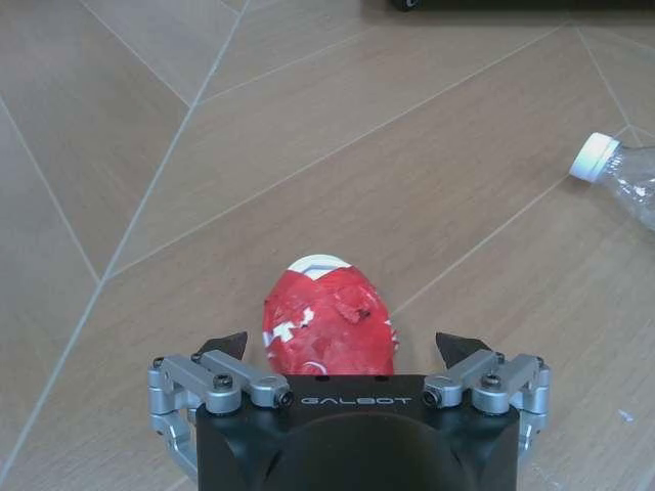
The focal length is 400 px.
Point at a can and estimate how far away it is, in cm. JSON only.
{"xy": [328, 322], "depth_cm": 20.7}
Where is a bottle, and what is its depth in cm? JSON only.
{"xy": [619, 179], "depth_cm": 27.6}
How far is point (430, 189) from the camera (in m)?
0.312
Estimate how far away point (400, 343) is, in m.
0.238
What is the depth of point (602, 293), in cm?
25.4
